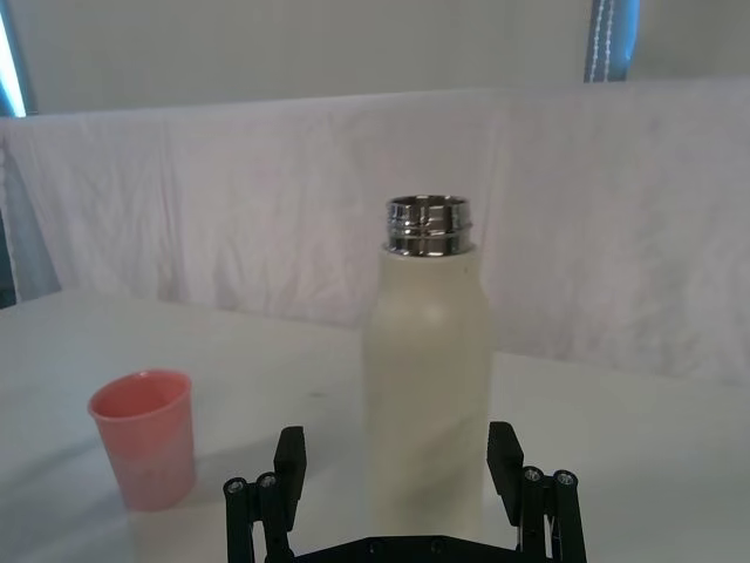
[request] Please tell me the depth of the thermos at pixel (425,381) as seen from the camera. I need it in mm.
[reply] 207
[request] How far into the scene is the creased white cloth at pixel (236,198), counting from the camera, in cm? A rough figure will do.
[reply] 72
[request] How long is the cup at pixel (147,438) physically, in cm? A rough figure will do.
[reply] 10
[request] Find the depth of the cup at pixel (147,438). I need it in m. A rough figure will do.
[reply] 0.31
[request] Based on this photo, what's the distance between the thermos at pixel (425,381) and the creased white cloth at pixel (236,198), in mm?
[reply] 600
